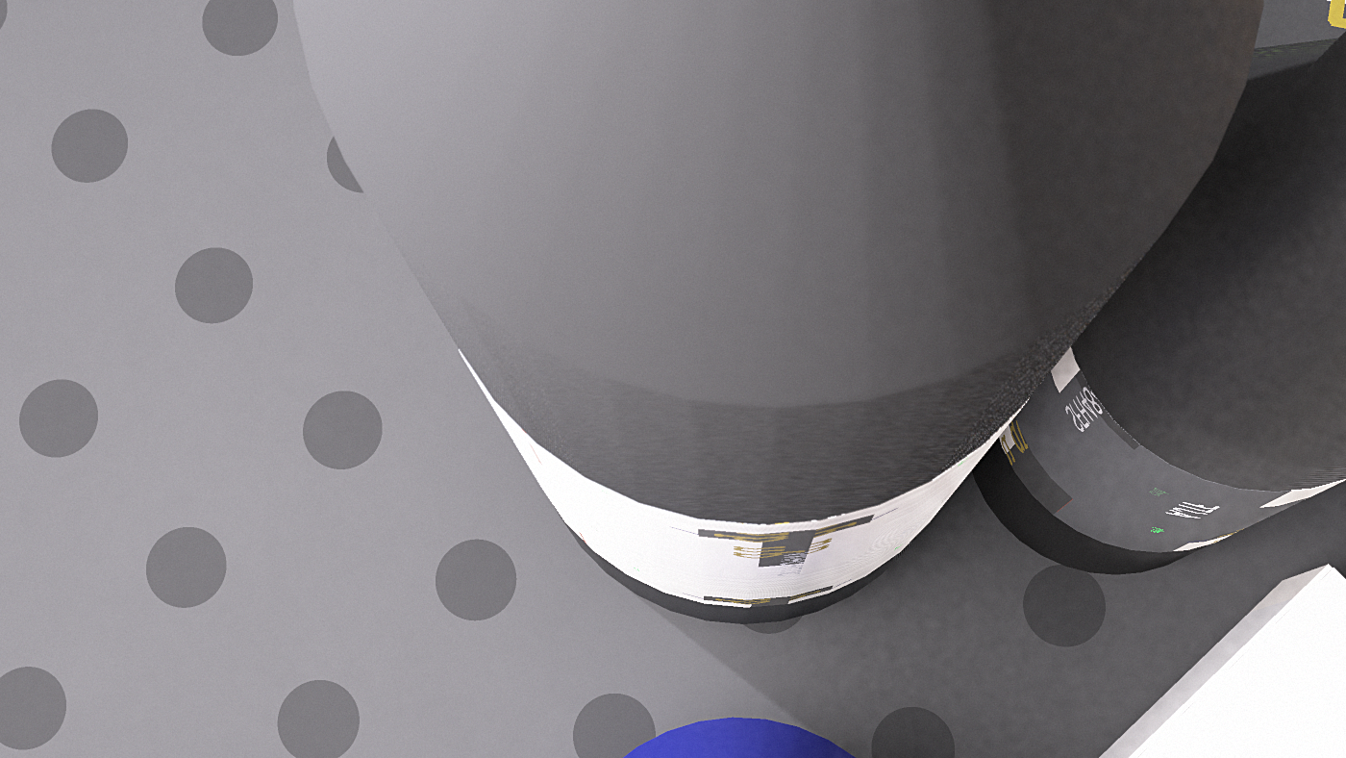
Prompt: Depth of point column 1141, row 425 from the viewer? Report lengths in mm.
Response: approximately 273 millimetres

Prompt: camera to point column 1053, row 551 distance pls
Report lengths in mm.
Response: approximately 382 millimetres

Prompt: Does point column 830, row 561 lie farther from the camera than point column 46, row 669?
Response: no

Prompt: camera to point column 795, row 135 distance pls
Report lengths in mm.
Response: approximately 139 millimetres

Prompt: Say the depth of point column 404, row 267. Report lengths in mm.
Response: approximately 408 millimetres

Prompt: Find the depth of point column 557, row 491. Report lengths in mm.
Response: approximately 290 millimetres

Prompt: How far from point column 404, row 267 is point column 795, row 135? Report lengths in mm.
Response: approximately 277 millimetres

